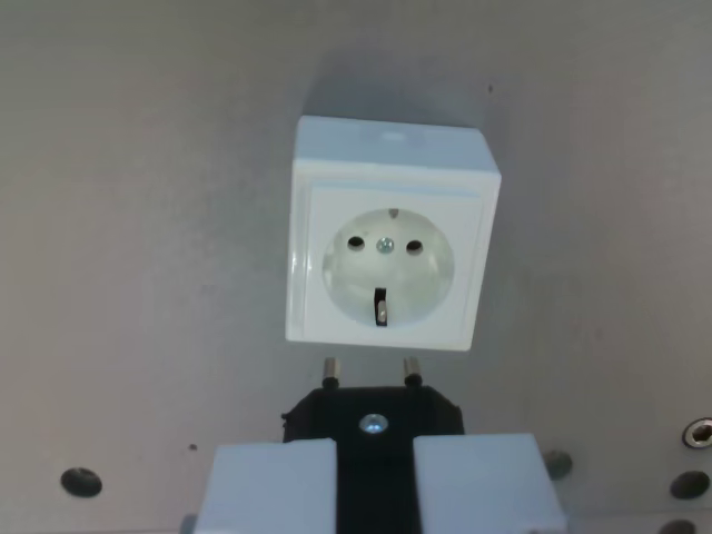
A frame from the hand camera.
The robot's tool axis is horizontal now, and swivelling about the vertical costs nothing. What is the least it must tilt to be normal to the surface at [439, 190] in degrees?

62°

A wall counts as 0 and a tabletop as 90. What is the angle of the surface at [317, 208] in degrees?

85°

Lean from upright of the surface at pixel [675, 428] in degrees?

90°

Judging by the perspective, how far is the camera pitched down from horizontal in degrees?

65°

